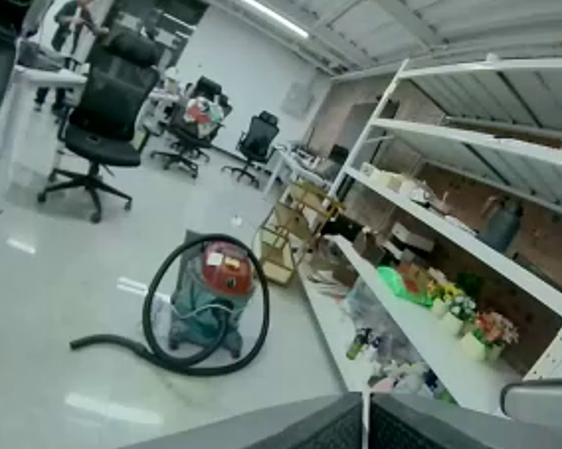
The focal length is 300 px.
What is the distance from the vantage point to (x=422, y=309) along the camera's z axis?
4.321ft

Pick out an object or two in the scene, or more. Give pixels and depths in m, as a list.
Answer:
- vacuum cleaner [210, 297]: 1.302 m

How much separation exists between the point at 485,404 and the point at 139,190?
297.5 cm

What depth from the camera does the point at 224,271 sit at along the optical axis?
129.0 cm

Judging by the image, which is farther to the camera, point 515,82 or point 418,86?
point 418,86

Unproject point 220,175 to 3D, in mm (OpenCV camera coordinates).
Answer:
(-951, -771, 4819)

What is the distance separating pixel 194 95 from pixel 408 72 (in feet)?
9.360

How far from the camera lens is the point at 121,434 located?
2.820 feet

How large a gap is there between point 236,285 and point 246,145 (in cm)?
428.7

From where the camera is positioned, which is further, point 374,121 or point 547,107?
point 374,121

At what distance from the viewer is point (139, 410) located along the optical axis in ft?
3.196

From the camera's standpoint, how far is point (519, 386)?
144 millimetres

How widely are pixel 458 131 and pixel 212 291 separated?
1356 millimetres

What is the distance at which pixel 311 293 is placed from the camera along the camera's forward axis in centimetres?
204.0

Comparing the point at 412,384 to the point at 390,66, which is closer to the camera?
the point at 412,384

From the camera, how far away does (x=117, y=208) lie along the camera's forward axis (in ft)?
7.525

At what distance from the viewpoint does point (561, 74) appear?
85.6cm

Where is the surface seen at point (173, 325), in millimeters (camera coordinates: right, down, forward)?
(-503, 446, 1346)
